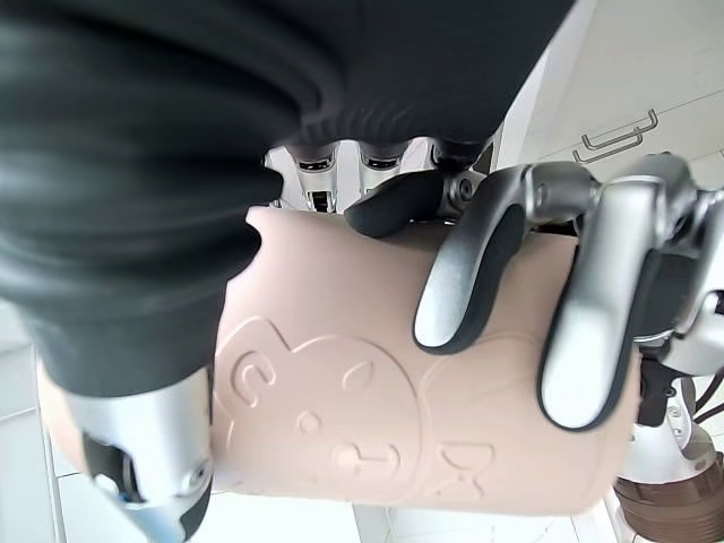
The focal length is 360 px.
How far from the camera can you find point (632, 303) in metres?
0.091

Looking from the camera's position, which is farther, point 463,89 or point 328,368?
point 328,368

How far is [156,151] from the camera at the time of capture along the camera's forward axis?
1.77 inches

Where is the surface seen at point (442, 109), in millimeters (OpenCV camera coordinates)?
(21, -37, 74)

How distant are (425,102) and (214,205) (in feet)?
0.155

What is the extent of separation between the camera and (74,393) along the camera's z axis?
0.067 metres

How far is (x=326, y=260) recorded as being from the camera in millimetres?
108

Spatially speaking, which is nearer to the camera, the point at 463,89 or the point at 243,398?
the point at 463,89

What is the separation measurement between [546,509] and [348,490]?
0.065 meters

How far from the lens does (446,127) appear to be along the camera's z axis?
8.2 cm

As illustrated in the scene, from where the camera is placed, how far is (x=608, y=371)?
92 millimetres

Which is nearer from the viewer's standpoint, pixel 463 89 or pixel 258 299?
pixel 463 89

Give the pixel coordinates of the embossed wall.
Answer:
(373, 417)

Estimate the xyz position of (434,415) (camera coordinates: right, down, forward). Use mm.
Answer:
(27, 37, 106)

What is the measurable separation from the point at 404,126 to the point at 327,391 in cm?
7.3

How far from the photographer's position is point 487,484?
112mm

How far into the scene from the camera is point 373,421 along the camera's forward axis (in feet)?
0.348

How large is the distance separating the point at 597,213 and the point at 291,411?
0.103 m
